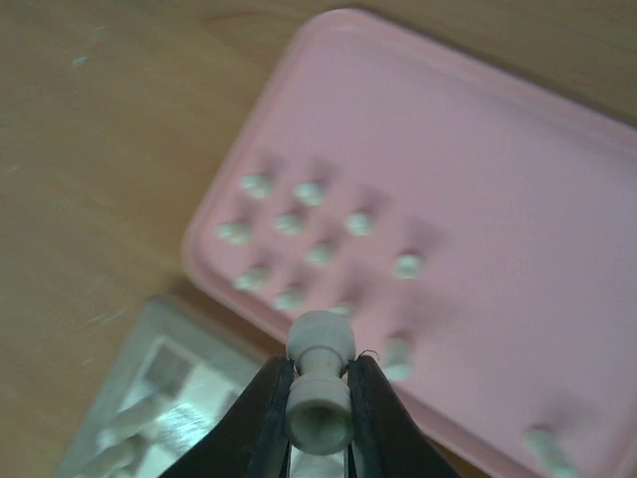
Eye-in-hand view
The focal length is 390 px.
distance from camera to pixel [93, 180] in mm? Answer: Seen from the camera, pixel [93, 180] lies at a depth of 312 mm.
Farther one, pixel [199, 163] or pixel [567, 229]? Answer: In this photo, of pixel [199, 163] and pixel [567, 229], the more distant one is pixel [199, 163].
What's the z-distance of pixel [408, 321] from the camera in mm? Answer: The estimated depth of pixel [408, 321] from the camera is 256 mm.
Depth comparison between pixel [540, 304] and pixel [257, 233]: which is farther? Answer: Between pixel [540, 304] and pixel [257, 233], the greater distance from the camera belongs to pixel [257, 233].
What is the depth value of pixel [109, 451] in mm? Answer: Judging by eye, pixel [109, 451] is 267 mm from the camera.
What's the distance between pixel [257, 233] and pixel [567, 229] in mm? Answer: distance from pixel [257, 233] to pixel [567, 229] is roughly 203 mm
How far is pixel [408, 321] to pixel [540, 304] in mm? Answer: The real-world distance between pixel [408, 321] and pixel [540, 304] is approximately 82 mm.
